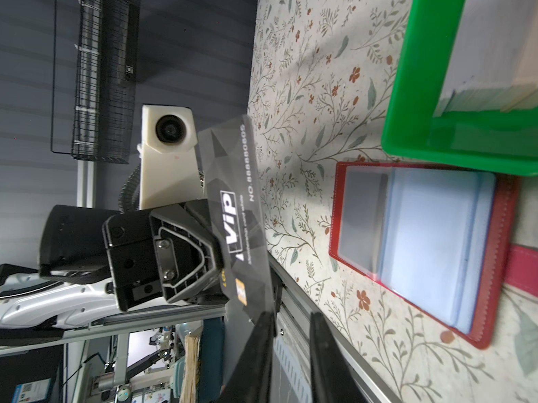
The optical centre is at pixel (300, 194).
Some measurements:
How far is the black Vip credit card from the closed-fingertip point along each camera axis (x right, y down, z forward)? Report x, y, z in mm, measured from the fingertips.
(-26, -68, 2)
